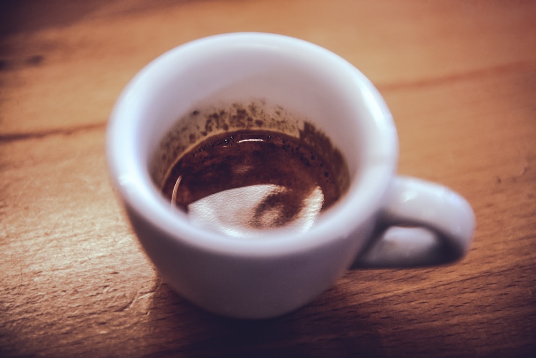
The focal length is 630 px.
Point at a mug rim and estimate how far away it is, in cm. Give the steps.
Position in the image: (267, 242)
Endpoints: (108, 159), (393, 172)
Size in pixels = sqrt((393 - 108)**2 + (172 - 159)**2) = 285 px
Physical size ~ 6.2 cm
Distance = focal length * physical size / size in pixels = 630 * 6.2 / 285 = 13.7 cm
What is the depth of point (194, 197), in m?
0.183
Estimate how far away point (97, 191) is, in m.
0.192
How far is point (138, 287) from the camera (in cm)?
17.1
